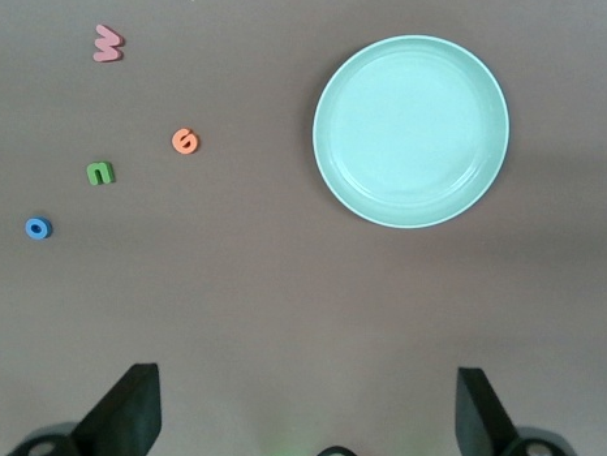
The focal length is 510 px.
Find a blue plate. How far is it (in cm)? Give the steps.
Pixel: (410, 121)
Endpoints: (314, 131), (508, 131)
Apparent size = 508 - 314 = 194 px
Real size: about 19.7 cm
Distance from the camera = focal length * real size / apparent size = 510 * 19.7 / 194 = 51.8 cm
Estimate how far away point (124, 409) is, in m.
0.125
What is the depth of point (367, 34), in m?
0.506
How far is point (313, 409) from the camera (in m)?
0.647
